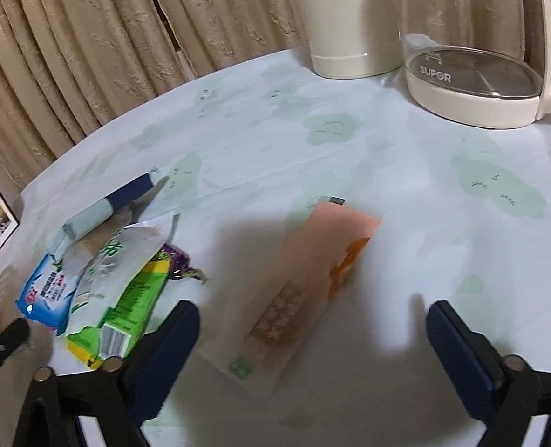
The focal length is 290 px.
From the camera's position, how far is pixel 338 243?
0.485 feet

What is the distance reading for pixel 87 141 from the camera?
45.3 cm

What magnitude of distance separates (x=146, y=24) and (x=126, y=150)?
540 mm

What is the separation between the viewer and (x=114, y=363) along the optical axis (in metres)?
0.069

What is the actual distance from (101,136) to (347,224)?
1.636ft

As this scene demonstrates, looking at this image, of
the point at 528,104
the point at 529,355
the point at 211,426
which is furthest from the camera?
the point at 528,104

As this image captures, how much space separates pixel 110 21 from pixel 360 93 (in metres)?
0.809

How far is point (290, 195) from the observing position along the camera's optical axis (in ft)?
0.653

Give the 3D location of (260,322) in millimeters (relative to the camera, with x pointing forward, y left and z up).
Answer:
(131, 8, -47)

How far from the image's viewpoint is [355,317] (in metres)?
0.126

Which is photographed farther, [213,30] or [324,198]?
[213,30]

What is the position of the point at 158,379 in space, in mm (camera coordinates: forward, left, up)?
(74, 38, -47)

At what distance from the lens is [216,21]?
24.86 inches

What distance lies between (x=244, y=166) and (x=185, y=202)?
6.0 cm

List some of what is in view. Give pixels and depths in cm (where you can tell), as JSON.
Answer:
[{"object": "white thermos", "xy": [342, 0], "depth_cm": 23.6}, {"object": "glass kettle", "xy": [477, 23]}, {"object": "pink-and-orange packet", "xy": [309, 283], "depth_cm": 13.7}]

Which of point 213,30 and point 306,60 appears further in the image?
point 213,30

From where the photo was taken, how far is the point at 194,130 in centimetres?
33.6

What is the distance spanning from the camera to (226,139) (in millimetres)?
289
